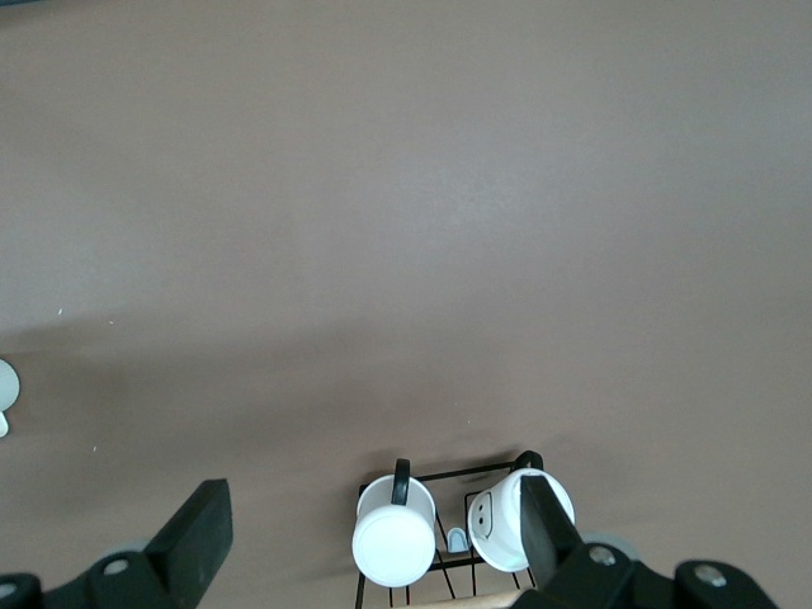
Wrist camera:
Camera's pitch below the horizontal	83°
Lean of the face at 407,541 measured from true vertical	86°
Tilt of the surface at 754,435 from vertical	90°
